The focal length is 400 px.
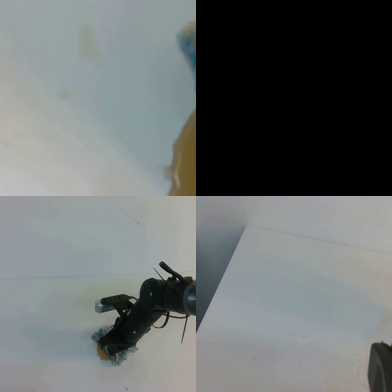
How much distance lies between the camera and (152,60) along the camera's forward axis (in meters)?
0.144

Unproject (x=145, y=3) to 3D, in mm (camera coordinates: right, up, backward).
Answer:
(16, 32, -143)

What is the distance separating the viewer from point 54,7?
0.155 meters

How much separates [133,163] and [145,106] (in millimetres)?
22

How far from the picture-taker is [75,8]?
15.2 centimetres

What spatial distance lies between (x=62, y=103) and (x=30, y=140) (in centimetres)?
2.1

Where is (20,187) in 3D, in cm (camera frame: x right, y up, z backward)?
(-3.2, -3.7, -16.8)

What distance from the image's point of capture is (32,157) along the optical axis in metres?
0.164

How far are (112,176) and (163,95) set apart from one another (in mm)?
37

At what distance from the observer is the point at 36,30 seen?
15.9 cm

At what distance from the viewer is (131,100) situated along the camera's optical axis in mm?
148

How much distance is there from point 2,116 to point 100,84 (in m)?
0.045

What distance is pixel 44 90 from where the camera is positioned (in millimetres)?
160

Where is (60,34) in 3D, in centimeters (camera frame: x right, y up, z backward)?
(-1.4, 2.4, -15.5)

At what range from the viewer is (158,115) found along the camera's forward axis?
0.144 metres

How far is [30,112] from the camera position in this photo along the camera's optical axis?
163 mm

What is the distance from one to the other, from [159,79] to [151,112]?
0.012 metres
